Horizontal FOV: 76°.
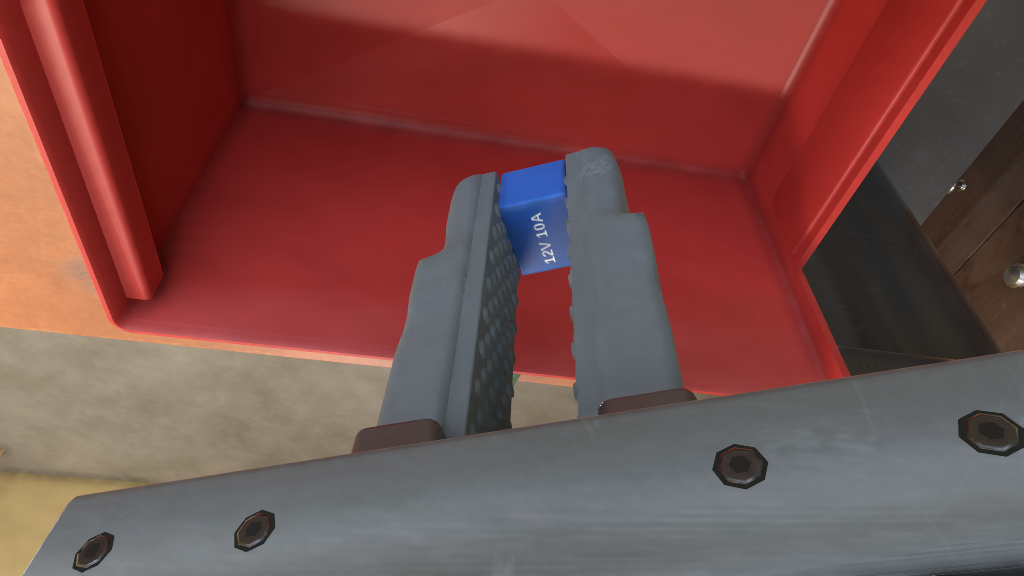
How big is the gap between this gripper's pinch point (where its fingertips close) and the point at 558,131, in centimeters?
14.3

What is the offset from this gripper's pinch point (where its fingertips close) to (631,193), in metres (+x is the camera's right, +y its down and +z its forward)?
(0.044, -0.020, 0.130)

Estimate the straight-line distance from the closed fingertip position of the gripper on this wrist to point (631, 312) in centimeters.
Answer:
6.0

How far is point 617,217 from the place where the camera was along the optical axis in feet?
0.391

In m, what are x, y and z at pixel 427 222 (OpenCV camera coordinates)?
(-0.032, -0.025, 0.249)

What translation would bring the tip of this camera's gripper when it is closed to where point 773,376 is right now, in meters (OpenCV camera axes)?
(0.083, 0.051, 0.075)

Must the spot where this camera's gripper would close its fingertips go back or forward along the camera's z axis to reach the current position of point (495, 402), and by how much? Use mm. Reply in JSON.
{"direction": "back", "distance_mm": 46}

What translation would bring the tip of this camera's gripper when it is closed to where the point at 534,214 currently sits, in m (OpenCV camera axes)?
(-0.002, 0.005, -0.014)

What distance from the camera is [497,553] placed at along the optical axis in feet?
0.199

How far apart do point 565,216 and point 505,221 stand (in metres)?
0.013

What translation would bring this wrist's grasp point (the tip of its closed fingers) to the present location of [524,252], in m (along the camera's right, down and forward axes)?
(-0.004, 0.013, -0.007)

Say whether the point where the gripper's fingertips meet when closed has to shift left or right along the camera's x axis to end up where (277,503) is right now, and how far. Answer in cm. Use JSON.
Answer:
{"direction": "left", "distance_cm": 3.3}

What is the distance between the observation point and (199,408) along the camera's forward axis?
181.1 centimetres

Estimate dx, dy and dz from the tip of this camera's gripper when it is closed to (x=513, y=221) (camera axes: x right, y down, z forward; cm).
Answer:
(-0.7, 0.7, -1.2)

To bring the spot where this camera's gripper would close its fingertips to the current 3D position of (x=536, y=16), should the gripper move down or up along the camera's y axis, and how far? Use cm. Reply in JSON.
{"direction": "up", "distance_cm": 8.2}

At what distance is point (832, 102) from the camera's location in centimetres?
24.2

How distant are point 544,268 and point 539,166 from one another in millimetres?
23

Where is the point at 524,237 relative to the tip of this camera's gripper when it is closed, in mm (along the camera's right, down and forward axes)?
(-4, 10, -10)

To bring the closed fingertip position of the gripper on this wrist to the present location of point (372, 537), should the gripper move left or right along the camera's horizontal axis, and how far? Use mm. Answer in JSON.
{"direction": "left", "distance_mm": 21}

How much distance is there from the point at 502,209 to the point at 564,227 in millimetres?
14
